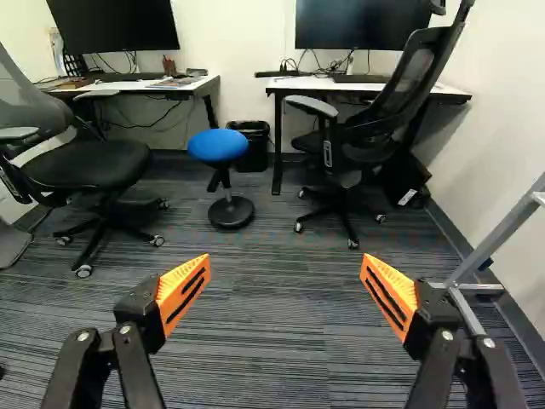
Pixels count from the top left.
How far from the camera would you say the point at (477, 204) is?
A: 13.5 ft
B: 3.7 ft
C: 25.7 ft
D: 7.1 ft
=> B
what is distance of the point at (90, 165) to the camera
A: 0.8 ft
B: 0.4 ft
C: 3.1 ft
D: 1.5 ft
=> C
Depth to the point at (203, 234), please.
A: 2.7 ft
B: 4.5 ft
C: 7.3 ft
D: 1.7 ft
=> B
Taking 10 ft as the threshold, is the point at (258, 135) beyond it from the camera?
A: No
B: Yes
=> A
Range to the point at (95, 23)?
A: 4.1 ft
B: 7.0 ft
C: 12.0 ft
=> A
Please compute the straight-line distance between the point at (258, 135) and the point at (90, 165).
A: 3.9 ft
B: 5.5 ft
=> A
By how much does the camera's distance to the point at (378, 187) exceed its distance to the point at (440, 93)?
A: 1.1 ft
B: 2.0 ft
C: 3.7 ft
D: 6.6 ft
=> B
